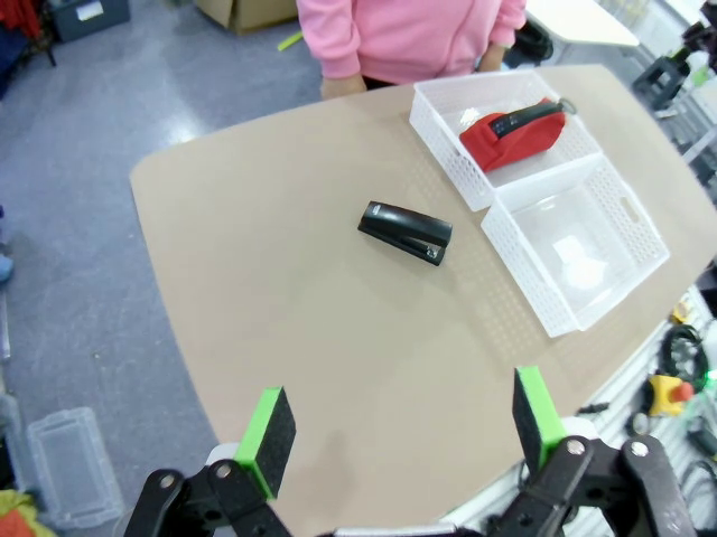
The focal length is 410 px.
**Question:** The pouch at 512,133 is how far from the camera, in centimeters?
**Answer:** 54.1 cm.

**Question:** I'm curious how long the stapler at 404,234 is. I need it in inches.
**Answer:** I'd put the stapler at 404,234 at 4.4 in.

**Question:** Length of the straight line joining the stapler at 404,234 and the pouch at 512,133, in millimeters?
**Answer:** approx 231 mm

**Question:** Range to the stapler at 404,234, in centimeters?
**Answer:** 50.3 cm or so.

